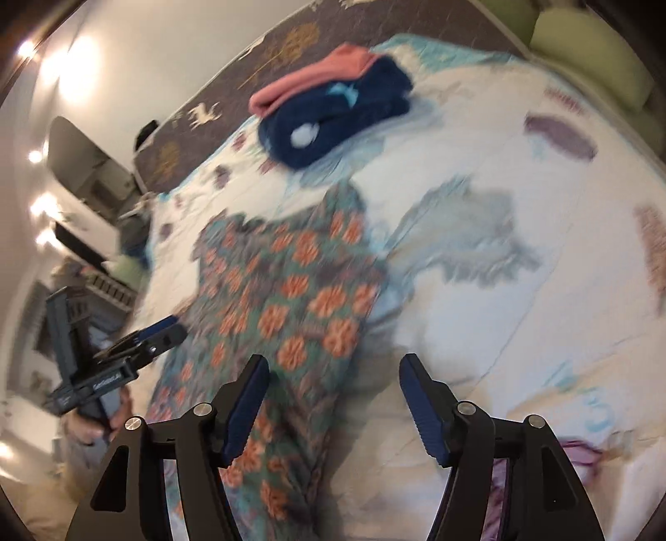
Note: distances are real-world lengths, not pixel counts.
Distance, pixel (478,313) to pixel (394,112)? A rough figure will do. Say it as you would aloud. twenty-eight centimetres
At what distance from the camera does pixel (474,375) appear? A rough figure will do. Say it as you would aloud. ten centimetres
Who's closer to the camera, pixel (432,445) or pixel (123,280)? pixel (432,445)
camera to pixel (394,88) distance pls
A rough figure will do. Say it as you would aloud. twenty-three centimetres
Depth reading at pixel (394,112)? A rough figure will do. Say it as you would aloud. twenty-six centimetres
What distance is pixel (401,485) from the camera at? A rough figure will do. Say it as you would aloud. nine centimetres
